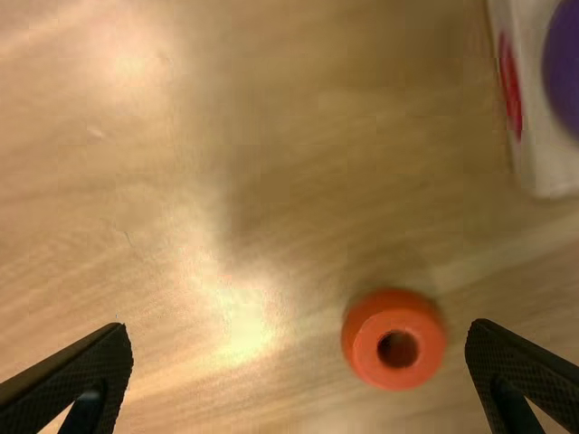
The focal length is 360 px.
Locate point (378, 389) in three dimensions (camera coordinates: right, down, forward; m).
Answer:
(0.041, 0.084, 0.168)

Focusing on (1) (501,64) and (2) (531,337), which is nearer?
(1) (501,64)

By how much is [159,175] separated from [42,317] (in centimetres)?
9.2

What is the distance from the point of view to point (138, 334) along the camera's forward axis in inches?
6.59

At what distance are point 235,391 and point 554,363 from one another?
144mm

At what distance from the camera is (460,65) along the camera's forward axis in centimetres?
14.1

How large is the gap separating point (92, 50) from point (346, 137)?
0.11 metres

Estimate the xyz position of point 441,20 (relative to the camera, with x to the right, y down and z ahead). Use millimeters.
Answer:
(59, -77, 138)

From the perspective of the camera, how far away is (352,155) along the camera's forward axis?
0.15 meters

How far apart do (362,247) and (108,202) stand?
0.375 ft

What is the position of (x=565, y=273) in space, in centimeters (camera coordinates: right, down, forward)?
(12.1, 2.6, 15.5)

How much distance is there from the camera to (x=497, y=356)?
6.9 centimetres

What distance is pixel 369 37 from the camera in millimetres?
140

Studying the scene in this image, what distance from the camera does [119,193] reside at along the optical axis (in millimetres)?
155

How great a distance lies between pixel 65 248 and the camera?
161mm

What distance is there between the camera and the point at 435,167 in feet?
0.49

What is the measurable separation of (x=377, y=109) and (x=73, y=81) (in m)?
0.13

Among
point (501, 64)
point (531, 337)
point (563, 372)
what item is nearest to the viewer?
point (563, 372)

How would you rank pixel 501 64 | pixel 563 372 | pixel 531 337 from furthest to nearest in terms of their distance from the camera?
1. pixel 531 337
2. pixel 501 64
3. pixel 563 372

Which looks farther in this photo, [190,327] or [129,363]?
[190,327]

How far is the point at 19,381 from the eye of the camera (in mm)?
60

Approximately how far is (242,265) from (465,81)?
0.398 feet

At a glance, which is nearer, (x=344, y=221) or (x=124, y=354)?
(x=124, y=354)
